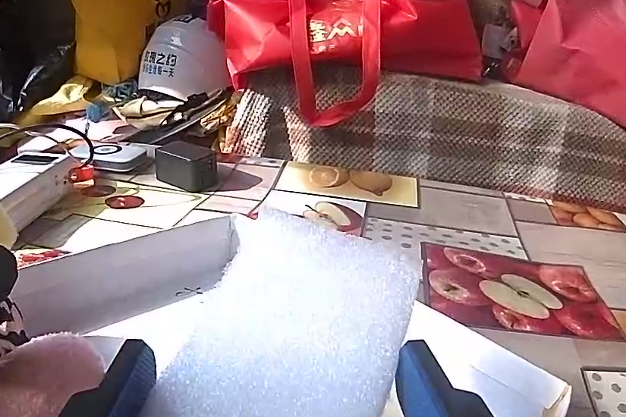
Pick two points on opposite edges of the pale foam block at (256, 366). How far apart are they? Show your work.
Physical span ≈ 5.2 cm
Edge pixels: (187, 339), (380, 414)
Apparent span = sqrt((380 - 187)^2 + (414 - 339)^2) = 207 px
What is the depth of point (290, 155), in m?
0.734
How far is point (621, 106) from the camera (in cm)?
49.5
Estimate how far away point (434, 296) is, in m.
0.322
